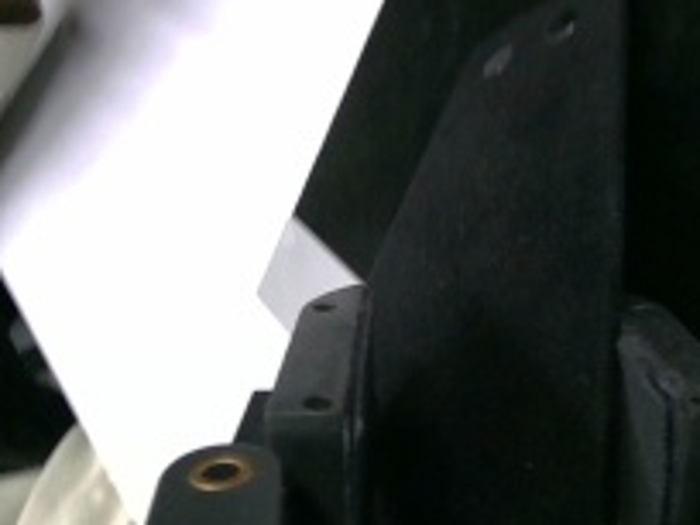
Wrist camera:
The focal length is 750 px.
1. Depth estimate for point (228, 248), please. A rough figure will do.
Approximately 25 centimeters.
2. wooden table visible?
no
